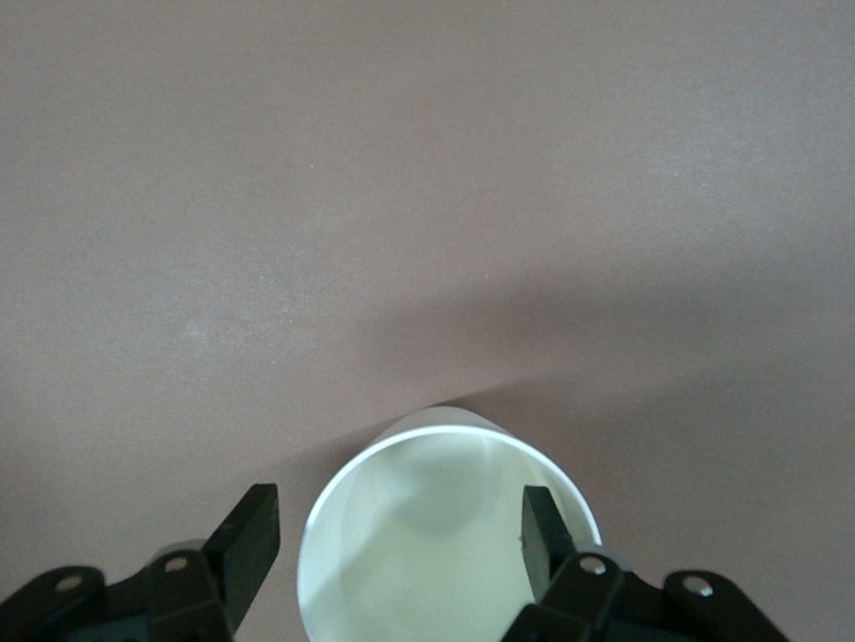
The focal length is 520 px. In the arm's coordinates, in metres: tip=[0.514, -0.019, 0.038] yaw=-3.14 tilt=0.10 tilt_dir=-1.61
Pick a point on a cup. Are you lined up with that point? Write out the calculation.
Cup: at (441, 563)
Where the gripper would land: (405, 484)
Gap right in the image ≈ 0.013 m
Gap up in the image ≈ -0.025 m
Image right, in the arm's axes = (cos(yaw), sin(yaw)) = (cos(-3.14), sin(-3.14)) = (-1.000, -0.002)
Image up, in the arm's axes = (-sin(yaw), cos(yaw)) = (0.002, -1.000)
Move = gap right × image right + gap up × image up = 0.013 × (-1.000, -0.002) + (-0.025) × (0.002, -1.000) = (-0.013, 0.025) m
New position = tip + move = (0.514, -0.019) + (-0.013, 0.025) = (0.501, 0.006) m
Length of the move = √((-0.013)² + 0.025²) = 0.028 m
Lined up (within 0.02 m)? 0.028 ≥ 0.02, so no
